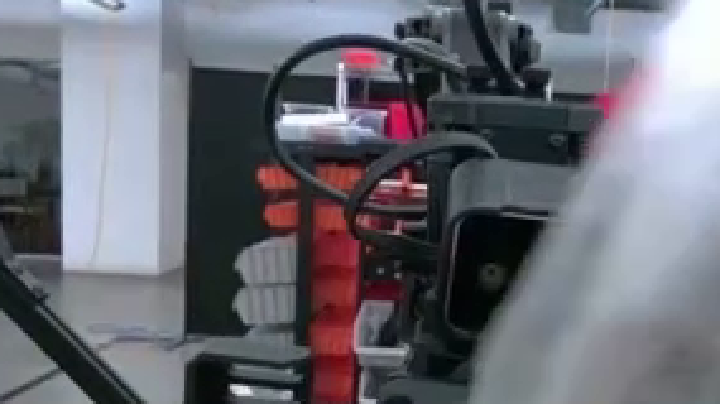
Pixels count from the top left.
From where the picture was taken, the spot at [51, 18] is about 518.2 centimetres away.
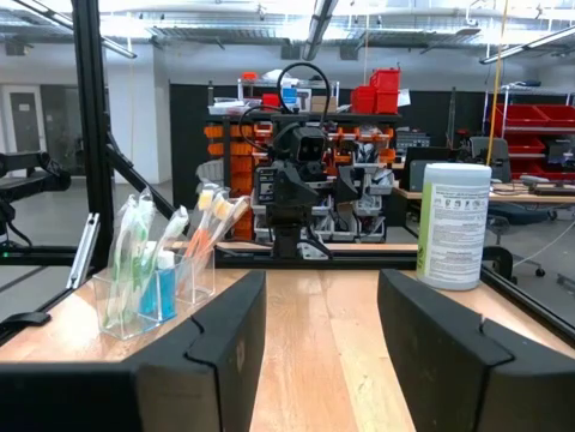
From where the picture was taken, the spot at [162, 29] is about 490.9 centimetres away.
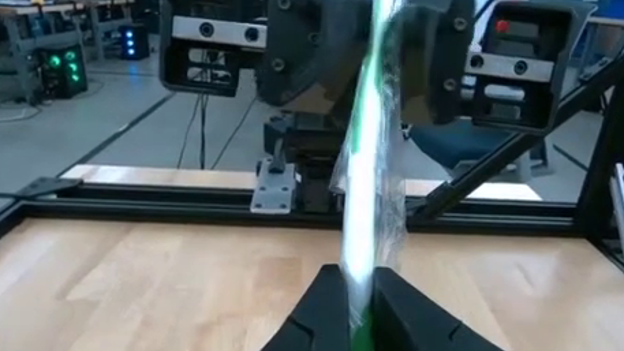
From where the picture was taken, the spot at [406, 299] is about 8.4 centimetres away.
